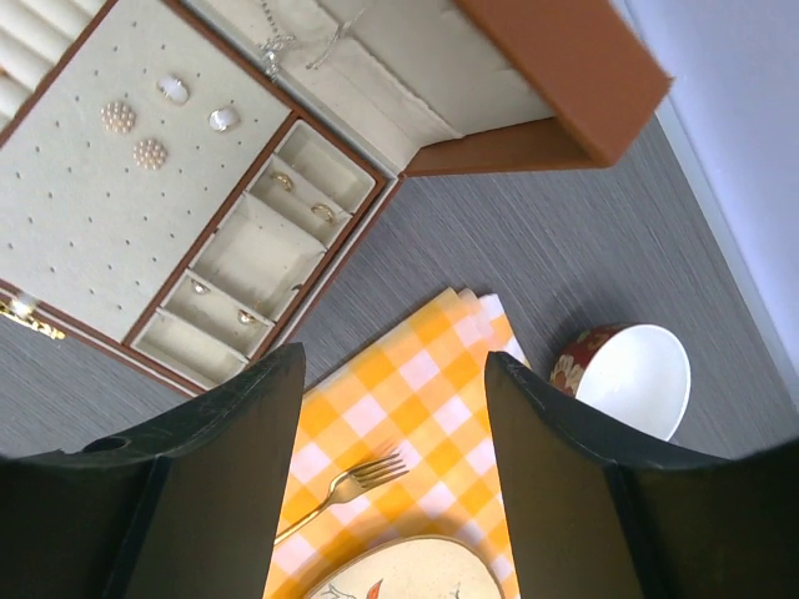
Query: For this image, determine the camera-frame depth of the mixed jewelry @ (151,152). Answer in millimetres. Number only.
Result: 229
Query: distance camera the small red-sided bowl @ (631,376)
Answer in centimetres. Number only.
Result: 41.5
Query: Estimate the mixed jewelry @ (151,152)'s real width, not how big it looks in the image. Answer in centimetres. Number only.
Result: 1.5
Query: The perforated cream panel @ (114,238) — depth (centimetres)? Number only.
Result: 23.0
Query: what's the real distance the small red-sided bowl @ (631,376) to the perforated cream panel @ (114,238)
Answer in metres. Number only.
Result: 0.392
